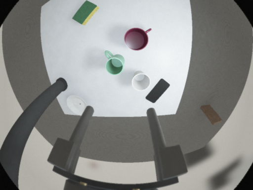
Q: Looking at the image, how far left or right of the fingertips is the cup at <140, 81>?
(A) right 3 inches
(B) left 3 inches
A: (A)
Q: In 3D, how far are the fingertips from the phone?
(A) 15 inches
(B) 11 inches
A: (A)
Q: tool tip to the mug at <114, 63>, distance please
(A) 28 inches
(B) 13 inches
A: (B)
Q: Is moving up or moving down in the wrist cam view what aims the gripper at the sponge?
(A) up
(B) down
A: (A)
Q: Does the sponge lie left or right of the jaws?
(A) right
(B) left
A: (B)
